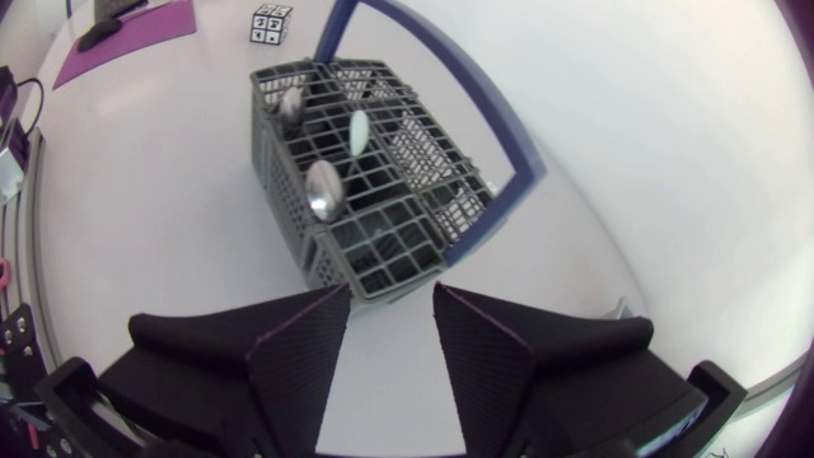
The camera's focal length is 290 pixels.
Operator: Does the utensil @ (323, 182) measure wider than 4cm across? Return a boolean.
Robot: false
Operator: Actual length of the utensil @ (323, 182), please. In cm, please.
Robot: 3.7
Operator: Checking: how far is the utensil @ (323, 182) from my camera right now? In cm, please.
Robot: 16.8
